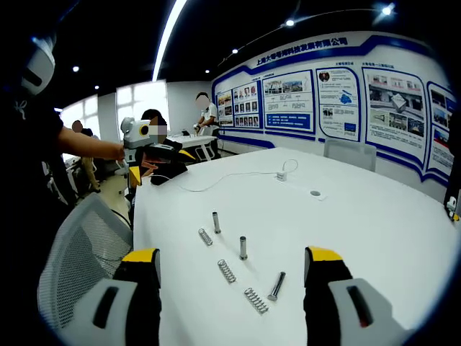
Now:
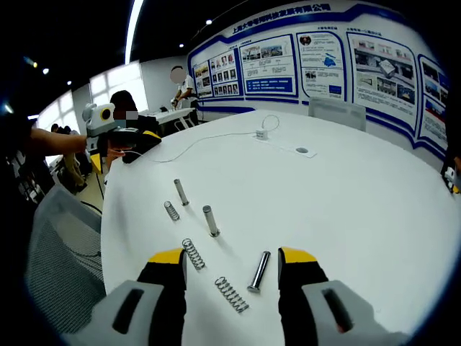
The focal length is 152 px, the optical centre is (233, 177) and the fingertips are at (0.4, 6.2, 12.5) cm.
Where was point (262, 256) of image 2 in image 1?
[279, 275]
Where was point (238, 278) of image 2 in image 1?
[261, 289]
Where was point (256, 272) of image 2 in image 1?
[274, 286]
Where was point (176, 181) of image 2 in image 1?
[215, 213]
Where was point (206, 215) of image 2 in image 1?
[241, 243]
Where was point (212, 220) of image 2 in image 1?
[245, 247]
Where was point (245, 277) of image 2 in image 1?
[267, 289]
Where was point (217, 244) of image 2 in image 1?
[244, 265]
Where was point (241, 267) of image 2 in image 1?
[263, 282]
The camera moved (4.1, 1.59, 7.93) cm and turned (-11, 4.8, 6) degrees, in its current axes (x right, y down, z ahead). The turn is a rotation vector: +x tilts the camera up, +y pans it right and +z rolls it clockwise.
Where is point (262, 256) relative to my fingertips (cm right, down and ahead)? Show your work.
In image 1: (279, 275)
Lens distortion: too large to triangulate
Depth: about 18.7 cm
Right of the camera: about 4.0 cm
Down from the camera: about 10.8 cm
From the fingertips = (right, down, depth) - fingertips = (4.0, 10.8, 18.7) - (0.4, 6.2, 12.5) = (3.6, 4.6, 6.2) cm
Between the fingers? no
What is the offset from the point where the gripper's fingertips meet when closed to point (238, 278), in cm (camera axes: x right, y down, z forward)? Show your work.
In image 1: (261, 289)
Lens distortion: too large to triangulate
Depth: about 16.3 cm
Right of the camera: about 0.7 cm
Down from the camera: about 12.8 cm
From the fingertips = (right, down, depth) - fingertips = (0.7, 12.8, 16.3) - (0.4, 6.2, 12.5) = (0.3, 6.6, 3.8) cm
Between the fingers? no
